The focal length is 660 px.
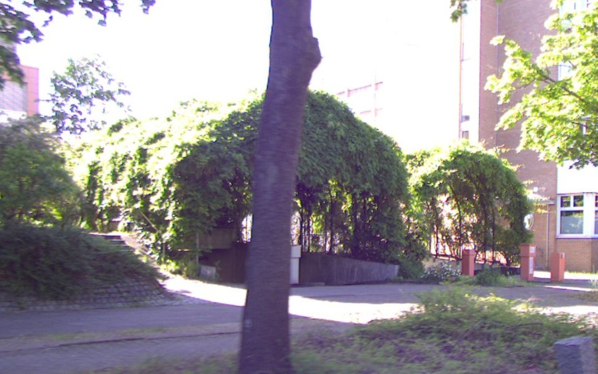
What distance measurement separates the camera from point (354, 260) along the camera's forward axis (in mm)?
24833

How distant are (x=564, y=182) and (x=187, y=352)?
3032 cm

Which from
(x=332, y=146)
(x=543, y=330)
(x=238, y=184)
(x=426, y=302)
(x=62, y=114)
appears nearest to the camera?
(x=543, y=330)

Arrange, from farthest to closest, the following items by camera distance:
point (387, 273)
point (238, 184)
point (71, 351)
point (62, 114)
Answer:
point (62, 114) → point (238, 184) → point (387, 273) → point (71, 351)

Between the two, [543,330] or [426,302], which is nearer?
[543,330]

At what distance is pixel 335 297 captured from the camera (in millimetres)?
14173

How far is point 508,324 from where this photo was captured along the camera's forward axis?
682cm

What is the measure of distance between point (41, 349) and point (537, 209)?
3127 cm

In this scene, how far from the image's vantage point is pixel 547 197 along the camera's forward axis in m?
33.7

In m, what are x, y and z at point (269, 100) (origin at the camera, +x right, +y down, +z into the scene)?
(-0.20, -0.60, 4.85)

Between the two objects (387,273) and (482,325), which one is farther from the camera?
(387,273)

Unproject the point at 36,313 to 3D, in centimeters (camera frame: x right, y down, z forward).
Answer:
(-411, 191, 1040)

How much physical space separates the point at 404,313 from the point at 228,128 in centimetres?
1217

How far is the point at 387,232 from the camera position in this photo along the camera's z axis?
23249 millimetres

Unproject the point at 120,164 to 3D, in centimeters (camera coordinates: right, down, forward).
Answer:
(-586, -70, 2229)

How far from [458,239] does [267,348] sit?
26522mm

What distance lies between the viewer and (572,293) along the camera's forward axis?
16323mm

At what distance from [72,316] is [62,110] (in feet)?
99.0

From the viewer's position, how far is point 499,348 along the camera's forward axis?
6.33 meters

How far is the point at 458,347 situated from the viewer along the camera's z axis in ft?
21.5

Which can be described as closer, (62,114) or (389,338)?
(389,338)

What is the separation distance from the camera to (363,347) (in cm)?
684

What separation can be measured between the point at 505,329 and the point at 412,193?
16.6m
